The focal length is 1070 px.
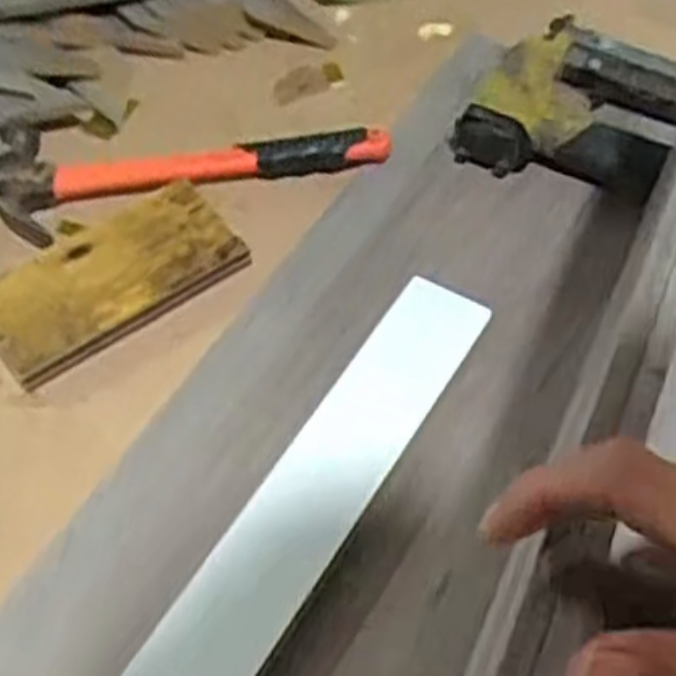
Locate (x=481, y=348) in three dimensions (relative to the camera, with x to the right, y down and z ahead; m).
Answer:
(0.082, 0.006, 0.608)

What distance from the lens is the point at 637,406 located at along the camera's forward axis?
1.070ft

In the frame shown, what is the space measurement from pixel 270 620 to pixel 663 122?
1.409 ft

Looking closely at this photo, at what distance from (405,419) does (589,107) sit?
24.3cm

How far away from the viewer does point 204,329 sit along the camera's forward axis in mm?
622

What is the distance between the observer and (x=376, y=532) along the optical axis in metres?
0.53

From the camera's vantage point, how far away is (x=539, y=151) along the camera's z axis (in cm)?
68.2

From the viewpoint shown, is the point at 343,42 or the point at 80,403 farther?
the point at 343,42

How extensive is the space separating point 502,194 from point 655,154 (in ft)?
0.33

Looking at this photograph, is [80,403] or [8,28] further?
[8,28]

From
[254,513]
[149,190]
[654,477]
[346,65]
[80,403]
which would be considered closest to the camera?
[654,477]

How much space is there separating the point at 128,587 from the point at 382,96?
0.39 m

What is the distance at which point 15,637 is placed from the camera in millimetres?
544

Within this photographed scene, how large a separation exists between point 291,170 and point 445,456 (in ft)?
0.79

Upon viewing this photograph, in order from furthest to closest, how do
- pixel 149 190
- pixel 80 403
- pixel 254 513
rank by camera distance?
pixel 149 190, pixel 80 403, pixel 254 513

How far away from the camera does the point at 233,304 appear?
2.072 feet

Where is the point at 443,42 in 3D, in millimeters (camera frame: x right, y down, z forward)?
(77, -216, 771)

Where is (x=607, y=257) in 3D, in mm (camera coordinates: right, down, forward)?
(169, -50, 659)

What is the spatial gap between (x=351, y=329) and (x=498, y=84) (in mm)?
212

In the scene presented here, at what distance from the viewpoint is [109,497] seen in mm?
587

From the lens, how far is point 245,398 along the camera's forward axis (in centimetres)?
60.7

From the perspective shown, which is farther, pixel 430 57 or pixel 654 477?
pixel 430 57

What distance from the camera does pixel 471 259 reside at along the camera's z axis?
652 mm
